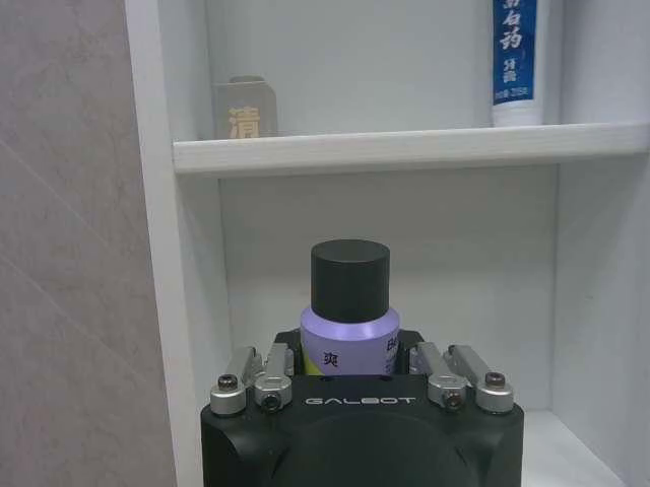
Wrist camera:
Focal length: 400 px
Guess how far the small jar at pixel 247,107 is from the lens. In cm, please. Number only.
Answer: 26.3
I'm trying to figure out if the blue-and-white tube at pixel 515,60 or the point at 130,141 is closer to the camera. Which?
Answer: blue-and-white tube at pixel 515,60
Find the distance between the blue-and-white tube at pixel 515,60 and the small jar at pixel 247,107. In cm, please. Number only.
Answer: 18.8
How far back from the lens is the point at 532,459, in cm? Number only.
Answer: 28.3
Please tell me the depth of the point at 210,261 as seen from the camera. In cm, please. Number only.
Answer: 27.8
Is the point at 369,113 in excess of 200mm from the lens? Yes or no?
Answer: yes
